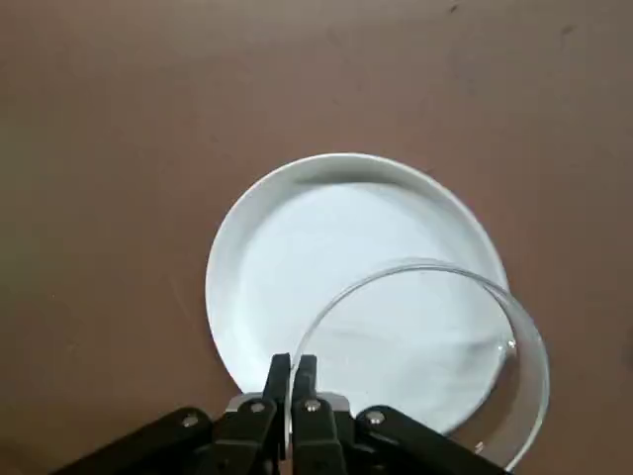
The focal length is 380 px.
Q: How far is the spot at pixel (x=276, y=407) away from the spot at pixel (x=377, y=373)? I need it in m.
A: 0.150 m
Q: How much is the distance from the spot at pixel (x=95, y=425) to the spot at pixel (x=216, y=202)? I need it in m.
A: 0.242 m
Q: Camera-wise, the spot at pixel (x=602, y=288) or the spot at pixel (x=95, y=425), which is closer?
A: the spot at pixel (x=602, y=288)
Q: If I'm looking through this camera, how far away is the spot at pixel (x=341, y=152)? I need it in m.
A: 0.236 m
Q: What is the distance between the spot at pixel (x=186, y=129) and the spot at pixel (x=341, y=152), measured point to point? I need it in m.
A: 0.114 m
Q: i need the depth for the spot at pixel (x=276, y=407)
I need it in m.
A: 0.110 m
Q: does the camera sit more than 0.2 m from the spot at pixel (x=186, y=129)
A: yes
